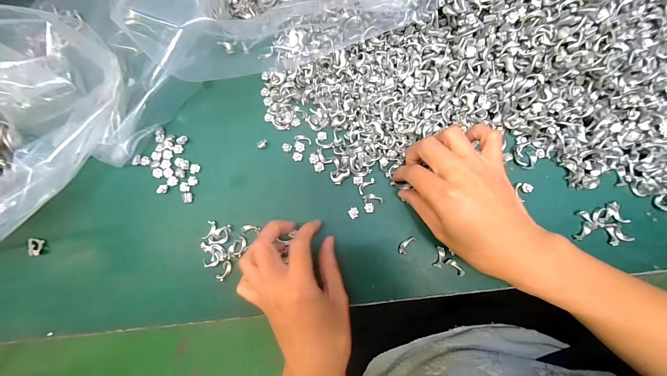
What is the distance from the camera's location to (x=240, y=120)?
305mm

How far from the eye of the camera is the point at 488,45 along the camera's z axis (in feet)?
0.879

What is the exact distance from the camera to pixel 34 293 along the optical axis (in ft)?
0.929

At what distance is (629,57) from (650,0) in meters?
0.061

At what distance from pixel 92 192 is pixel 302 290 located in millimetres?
243

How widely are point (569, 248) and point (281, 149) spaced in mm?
254

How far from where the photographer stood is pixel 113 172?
290 millimetres

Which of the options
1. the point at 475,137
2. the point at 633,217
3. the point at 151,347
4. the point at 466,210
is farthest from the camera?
the point at 151,347

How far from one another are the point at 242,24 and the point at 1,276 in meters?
0.344

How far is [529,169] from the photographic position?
0.920 ft

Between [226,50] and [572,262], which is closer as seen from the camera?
[572,262]

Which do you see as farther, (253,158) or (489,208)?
(253,158)

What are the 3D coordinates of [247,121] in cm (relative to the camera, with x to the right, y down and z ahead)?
(-9.0, -7.0, 30.3)

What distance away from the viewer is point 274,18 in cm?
30.5

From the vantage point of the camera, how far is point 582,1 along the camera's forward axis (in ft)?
0.822

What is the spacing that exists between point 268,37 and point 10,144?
0.893 feet

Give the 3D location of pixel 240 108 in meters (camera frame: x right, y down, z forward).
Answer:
(-0.097, -0.084, 0.305)

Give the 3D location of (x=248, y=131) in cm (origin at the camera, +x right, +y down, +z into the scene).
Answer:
(-8.8, -5.9, 30.2)

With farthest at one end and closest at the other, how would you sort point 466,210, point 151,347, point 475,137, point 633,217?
1. point 151,347
2. point 633,217
3. point 475,137
4. point 466,210

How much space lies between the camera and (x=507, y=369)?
10.53 inches

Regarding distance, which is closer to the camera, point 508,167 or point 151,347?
point 508,167

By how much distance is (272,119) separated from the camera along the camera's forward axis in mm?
296

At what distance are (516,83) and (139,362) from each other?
49.31 inches
